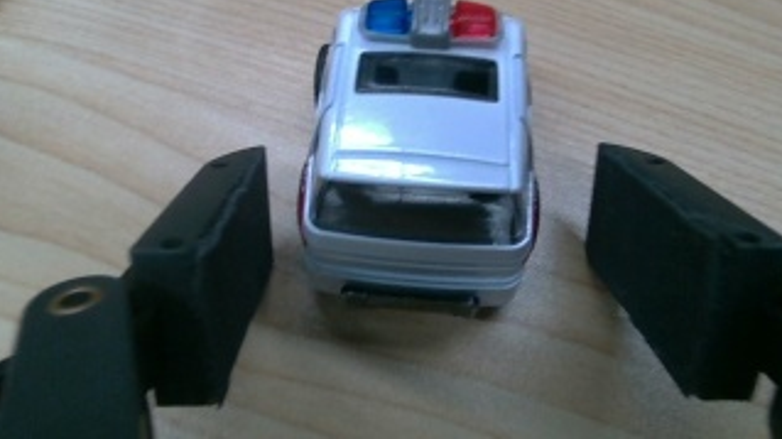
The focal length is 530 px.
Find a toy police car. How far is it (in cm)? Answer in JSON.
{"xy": [417, 204], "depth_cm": 8.2}
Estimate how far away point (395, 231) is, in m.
0.084
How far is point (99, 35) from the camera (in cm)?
13.5
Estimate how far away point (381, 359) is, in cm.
9.6
